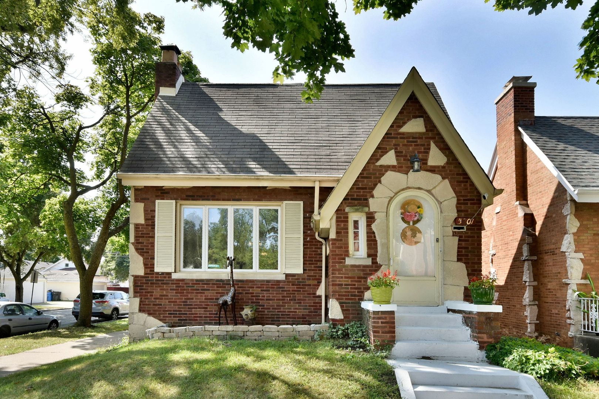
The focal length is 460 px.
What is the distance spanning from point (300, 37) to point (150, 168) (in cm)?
546

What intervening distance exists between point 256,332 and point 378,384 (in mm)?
3510

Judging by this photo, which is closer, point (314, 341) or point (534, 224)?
point (314, 341)

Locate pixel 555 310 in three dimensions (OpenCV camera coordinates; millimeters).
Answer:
(6149, 2670, 10938)

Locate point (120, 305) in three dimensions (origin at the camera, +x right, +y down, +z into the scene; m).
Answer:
(-10.08, 5.98, 25.69)

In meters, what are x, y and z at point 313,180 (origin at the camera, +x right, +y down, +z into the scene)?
(0.31, -0.41, 9.91)

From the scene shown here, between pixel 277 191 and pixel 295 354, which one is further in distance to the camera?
pixel 277 191

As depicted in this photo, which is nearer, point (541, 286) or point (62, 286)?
point (541, 286)

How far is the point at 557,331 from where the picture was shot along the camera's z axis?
10836 mm

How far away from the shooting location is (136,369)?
6648 mm

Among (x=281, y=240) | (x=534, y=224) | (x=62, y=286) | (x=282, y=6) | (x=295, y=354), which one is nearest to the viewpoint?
(x=282, y=6)

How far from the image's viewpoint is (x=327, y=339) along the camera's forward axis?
8.54 meters

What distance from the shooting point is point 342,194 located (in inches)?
342

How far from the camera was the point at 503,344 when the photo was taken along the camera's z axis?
7.47 meters

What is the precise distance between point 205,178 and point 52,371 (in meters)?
4.55

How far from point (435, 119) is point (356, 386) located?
5.23 metres

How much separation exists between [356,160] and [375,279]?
228cm

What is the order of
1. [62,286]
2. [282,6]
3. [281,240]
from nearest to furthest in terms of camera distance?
[282,6] < [281,240] < [62,286]

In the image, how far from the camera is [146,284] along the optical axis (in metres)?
10.1

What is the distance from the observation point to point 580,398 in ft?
19.4

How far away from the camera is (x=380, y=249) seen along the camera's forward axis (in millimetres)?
8781

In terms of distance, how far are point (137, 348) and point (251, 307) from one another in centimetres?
248

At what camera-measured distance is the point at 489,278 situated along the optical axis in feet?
26.2
